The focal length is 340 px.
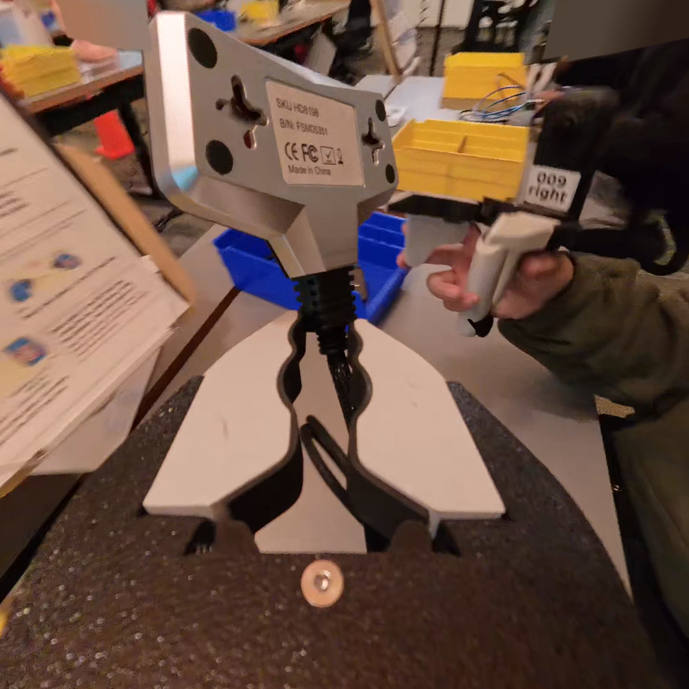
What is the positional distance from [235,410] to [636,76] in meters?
1.248

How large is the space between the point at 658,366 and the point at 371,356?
15.55 inches

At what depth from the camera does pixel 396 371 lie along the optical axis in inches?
3.84

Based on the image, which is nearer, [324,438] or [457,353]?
[324,438]

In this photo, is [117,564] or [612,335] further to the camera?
[612,335]

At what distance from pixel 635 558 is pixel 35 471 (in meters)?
0.693

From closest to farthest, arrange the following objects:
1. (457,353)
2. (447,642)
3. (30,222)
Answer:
(447,642), (30,222), (457,353)

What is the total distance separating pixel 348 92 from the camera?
0.371 ft

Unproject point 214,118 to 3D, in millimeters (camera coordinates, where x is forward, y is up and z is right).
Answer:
(79, 53, -31)

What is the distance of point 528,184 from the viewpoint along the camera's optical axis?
312mm

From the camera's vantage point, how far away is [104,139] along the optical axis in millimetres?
2759

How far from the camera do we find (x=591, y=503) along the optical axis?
39.3cm

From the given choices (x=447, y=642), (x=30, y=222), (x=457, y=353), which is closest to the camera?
(x=447, y=642)

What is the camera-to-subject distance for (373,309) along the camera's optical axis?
1.729 ft

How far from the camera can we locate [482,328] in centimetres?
32.9

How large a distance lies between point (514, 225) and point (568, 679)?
0.717 feet

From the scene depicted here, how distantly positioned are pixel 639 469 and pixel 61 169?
722 millimetres

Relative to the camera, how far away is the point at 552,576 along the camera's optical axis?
5.5cm

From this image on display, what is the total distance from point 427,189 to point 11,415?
0.853 metres

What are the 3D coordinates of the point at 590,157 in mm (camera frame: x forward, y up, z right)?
(272, 140, 184)

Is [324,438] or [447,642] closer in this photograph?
[447,642]

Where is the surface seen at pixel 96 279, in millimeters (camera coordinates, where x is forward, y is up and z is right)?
(372, 73, -282)

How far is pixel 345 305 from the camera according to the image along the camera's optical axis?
0.415 feet
